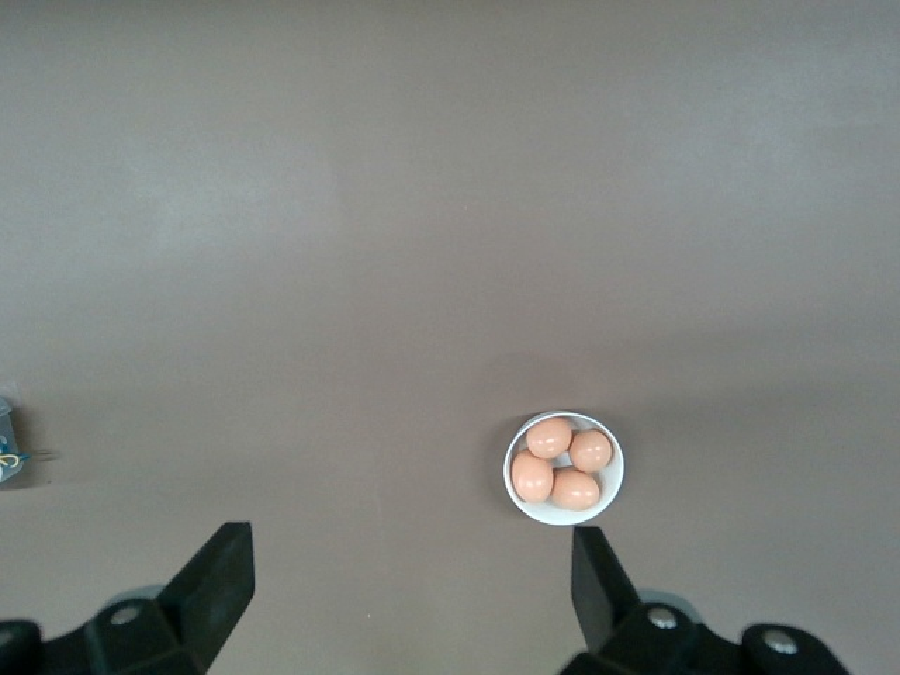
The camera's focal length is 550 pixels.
the bowl seen at x=544, y=512 breadth (m) = 0.119
object width the small smooth orange-brown egg seen at x=592, y=449 (m) = 0.042
